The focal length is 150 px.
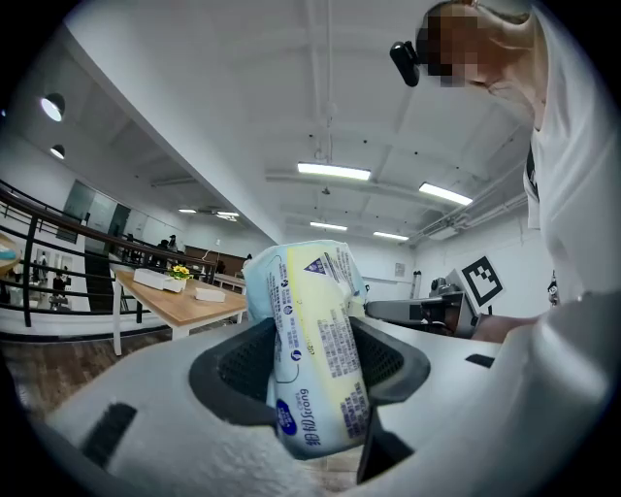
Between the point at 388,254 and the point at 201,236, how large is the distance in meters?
8.338

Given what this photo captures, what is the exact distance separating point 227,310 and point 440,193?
11.313 feet

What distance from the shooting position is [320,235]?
597.6cm

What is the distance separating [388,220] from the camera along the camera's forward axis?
190.29 inches

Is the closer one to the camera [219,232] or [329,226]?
[329,226]

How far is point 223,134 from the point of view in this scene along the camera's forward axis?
72.24 inches

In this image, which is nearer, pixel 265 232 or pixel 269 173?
pixel 269 173

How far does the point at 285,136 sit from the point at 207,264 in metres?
2.855

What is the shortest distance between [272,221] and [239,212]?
1797 millimetres

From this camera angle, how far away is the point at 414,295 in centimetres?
511.9

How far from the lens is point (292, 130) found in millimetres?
2385

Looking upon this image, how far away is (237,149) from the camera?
227.5 centimetres

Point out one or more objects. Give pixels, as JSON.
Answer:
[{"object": "packet", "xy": [312, 341]}]

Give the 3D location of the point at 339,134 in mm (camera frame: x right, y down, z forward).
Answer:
(540, -2146, 2348)

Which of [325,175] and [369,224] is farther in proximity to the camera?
[369,224]

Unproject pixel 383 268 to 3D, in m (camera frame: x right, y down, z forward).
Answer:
(3.021, 0.860, 5.664)

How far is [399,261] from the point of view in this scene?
5.666m

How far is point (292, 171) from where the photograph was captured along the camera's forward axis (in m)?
3.494
